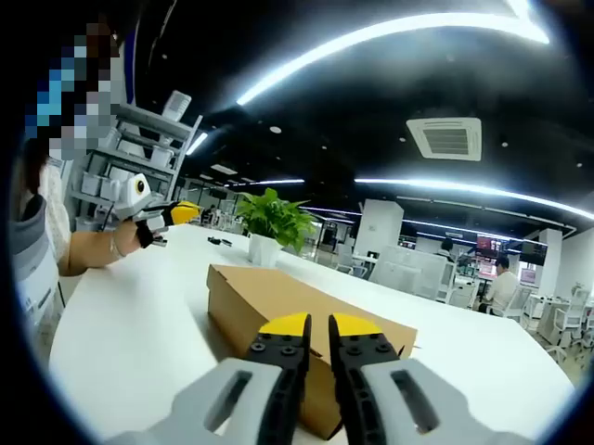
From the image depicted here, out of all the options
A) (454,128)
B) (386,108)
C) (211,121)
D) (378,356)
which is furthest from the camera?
(211,121)

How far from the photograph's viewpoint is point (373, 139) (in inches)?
108.44

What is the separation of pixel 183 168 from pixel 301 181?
369.3 cm

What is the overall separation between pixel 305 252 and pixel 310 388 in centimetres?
498.7

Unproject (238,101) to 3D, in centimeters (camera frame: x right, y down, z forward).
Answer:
(-114.6, -191.1, 238.3)

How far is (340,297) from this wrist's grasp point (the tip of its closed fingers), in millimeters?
565

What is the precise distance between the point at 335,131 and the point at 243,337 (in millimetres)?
3156

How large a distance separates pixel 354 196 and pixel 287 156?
83.40 inches

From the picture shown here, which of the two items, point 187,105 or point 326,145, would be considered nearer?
point 187,105

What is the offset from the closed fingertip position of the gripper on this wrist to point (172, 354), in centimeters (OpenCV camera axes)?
(-18.9, 10.6, 2.6)

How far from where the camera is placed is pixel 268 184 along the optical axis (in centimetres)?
566.1

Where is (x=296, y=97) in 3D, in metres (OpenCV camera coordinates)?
(-0.237, -1.768, 2.261)

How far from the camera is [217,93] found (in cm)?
230.5

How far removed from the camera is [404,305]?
0.67m

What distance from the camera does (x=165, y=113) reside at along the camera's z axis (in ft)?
5.06

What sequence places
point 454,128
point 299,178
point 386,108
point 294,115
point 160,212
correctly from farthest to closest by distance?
point 299,178 > point 294,115 > point 386,108 > point 454,128 > point 160,212

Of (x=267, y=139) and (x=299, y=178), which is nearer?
(x=267, y=139)

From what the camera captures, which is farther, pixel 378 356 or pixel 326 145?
pixel 326 145

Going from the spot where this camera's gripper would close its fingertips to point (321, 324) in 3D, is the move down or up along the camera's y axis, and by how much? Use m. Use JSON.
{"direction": "down", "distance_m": 0.052}

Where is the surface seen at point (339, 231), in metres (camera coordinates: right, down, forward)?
(0.687, 0.144, 5.238)

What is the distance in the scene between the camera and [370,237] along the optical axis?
4922 mm

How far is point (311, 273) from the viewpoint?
3.165ft

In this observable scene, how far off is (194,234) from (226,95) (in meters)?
2.57

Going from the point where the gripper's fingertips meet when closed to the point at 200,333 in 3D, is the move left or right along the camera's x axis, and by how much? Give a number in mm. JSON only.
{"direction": "left", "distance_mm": 187}

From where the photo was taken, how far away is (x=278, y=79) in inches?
72.12

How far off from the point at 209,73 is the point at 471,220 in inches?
256.96

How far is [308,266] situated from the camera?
1151 millimetres
